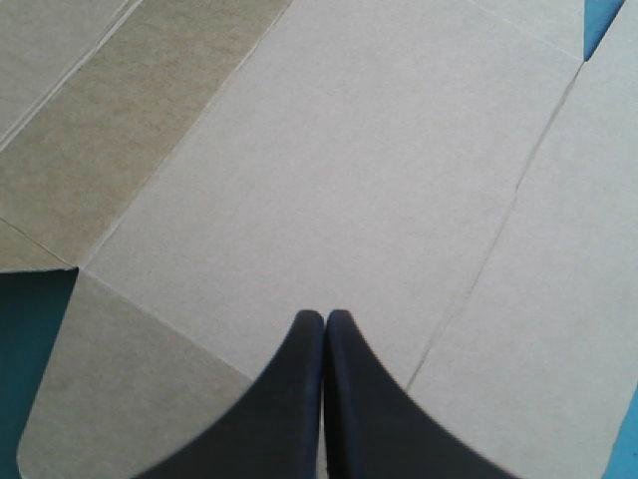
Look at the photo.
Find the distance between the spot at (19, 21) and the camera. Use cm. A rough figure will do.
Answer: Maybe 32 centimetres.
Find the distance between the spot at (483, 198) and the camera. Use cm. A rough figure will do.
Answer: Maybe 29 centimetres.
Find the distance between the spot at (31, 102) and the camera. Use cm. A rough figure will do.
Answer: Maybe 30 centimetres.
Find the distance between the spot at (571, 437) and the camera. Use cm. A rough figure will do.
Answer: Maybe 25 centimetres.
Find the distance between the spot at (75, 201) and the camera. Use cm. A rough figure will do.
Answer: Maybe 28 centimetres.
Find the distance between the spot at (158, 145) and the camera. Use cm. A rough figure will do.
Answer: Maybe 30 centimetres.
